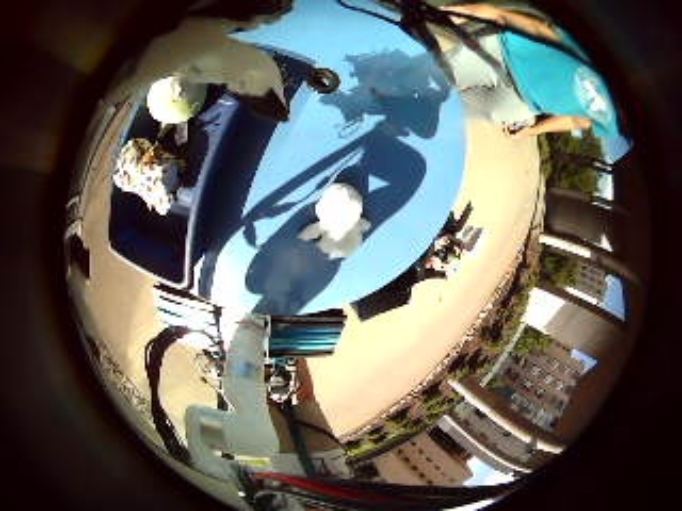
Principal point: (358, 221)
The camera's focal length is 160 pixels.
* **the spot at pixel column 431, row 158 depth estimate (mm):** 418
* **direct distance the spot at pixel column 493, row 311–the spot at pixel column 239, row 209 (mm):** 6038
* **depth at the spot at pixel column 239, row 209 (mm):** 258
